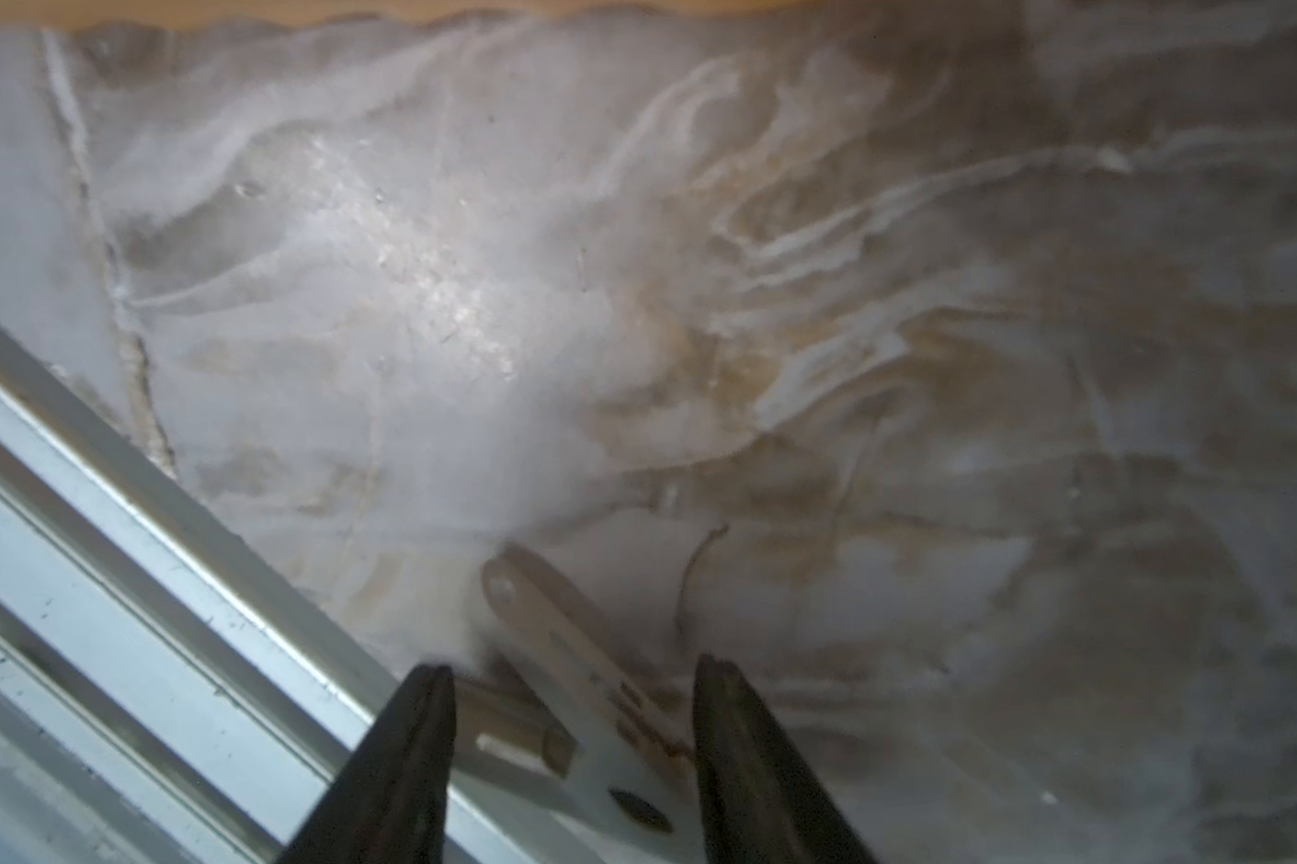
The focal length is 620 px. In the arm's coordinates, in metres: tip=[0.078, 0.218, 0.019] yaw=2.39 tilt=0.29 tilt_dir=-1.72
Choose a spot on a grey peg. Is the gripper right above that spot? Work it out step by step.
Grey peg: pixel (537, 607)
Going straight down, the gripper lands at: (580, 696)
Gap right in the picture ~ -0.007 m
Gap up in the picture ~ 0.009 m
Picture right, in the arm's axes = (cos(yaw), sin(yaw)) = (cos(2.39), sin(2.39)) = (-0.731, 0.683)
Picture up, in the arm's axes = (-sin(yaw), cos(yaw)) = (-0.683, -0.731)
Move = gap right * picture right + gap up * picture up = -0.007 * (-0.731, 0.683) + 0.009 * (-0.683, -0.731) = (-0.001, -0.011) m
Goal = tip + move = (0.078, 0.218) + (-0.001, -0.011) = (0.077, 0.207) m
Length of the move = sqrt((-0.001)**2 + (-0.011)**2) = 0.011 m
Lined up (within 0.02 m)? 0.011 < 0.02, so yes
